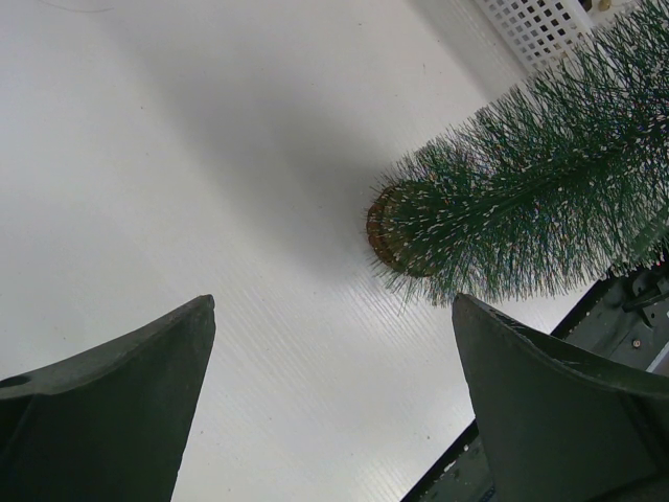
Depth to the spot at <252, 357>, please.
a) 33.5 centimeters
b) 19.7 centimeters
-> a) 33.5 centimeters
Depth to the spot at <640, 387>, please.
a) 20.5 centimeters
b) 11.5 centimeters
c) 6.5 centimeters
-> c) 6.5 centimeters
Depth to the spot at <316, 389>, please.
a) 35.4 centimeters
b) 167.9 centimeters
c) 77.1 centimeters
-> a) 35.4 centimeters
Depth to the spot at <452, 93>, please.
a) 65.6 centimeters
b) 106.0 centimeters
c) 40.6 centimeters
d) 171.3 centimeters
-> c) 40.6 centimeters
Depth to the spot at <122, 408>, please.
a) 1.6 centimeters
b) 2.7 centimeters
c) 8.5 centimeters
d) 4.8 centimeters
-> c) 8.5 centimeters
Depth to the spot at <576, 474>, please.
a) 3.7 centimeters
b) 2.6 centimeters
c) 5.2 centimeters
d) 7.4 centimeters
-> d) 7.4 centimeters
